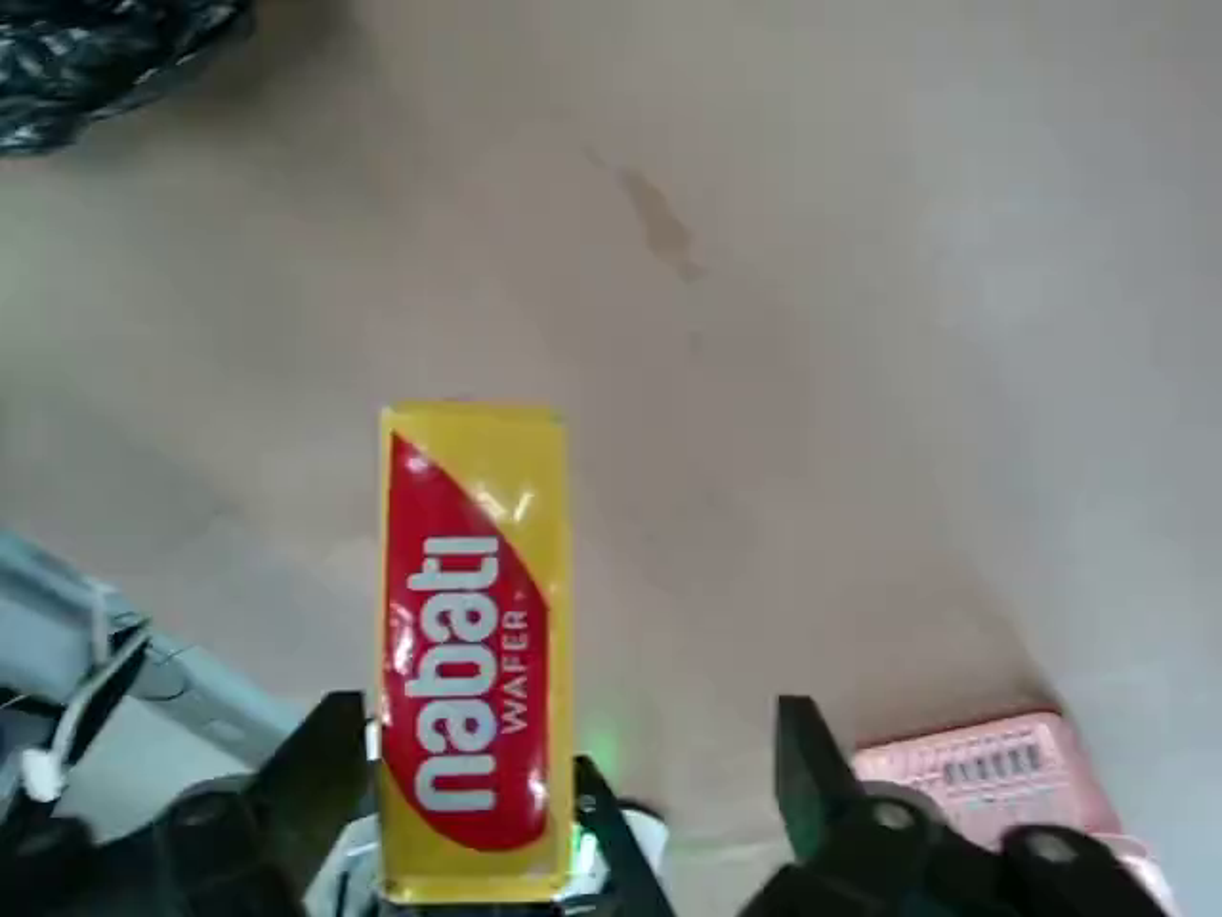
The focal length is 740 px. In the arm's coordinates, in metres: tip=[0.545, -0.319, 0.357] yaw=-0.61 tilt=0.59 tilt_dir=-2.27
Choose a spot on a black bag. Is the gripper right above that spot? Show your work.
Black bag: pixel (83, 62)
Spot straight below the gripper: (575, 709)
Offset right in the picture ≈ -0.292 m
Offset up in the picture ≈ 0.052 m
Picture right, in the arm's axes = (cos(yaw), sin(yaw)) = (cos(-0.61), sin(-0.61)) = (0.820, -0.573)
Picture up, in the arm's axes = (-sin(yaw), cos(yaw)) = (0.573, 0.820)
Move = offset right × picture right + offset up × picture up = -0.292 × (0.820, -0.573) + 0.052 × (0.573, 0.820) = (-0.210, 0.210) m
Goal = tip + move = (0.545, -0.319) + (-0.210, 0.210) = (0.335, -0.109) m
Distance to move = √((-0.210)² + 0.210²) = 0.297 m
Lined up (within 0.02 m)? 0.297 ≥ 0.02, so no
